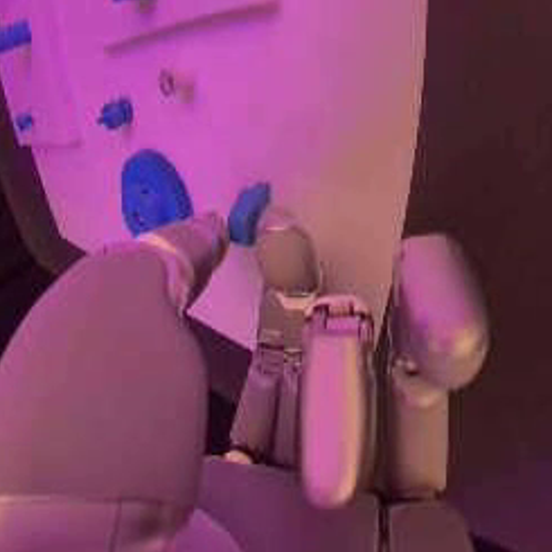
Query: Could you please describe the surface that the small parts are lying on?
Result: A pale, flat surface under pinkish-purple light
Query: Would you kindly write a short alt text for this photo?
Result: A robotic hand reaches toward small blue parts on a pale surface in pink-purple light.
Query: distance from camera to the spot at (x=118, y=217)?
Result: Somewhere near 23 cm.
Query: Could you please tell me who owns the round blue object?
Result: Sorry, the photo can't show who owns it.
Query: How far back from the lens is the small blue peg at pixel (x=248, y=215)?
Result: Roughly 14 cm.
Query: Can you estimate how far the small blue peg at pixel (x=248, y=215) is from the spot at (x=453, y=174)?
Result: That's roughly 9 cm.
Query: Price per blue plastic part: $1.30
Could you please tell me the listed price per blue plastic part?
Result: $1.30
